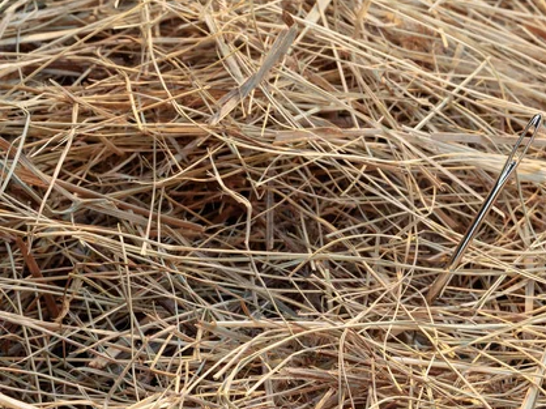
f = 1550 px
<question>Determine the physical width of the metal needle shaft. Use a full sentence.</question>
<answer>A grasp on the metal needle shaft requires a jaw opening of about 0.002 metres.</answer>
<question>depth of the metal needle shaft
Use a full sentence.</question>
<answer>The estimated depth of the metal needle shaft from the camera is 0.363 metres.</answer>
